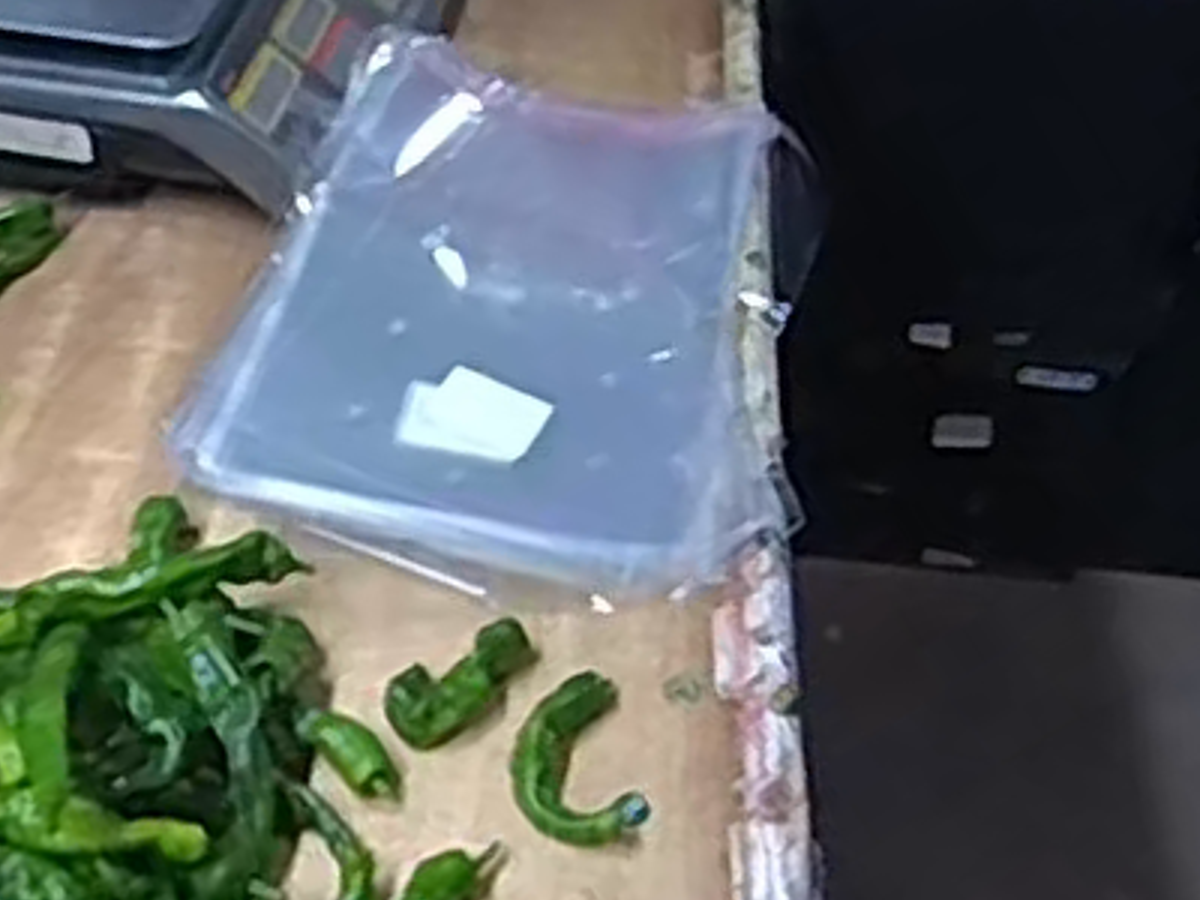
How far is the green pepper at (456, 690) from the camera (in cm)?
79.2
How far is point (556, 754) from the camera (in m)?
0.749
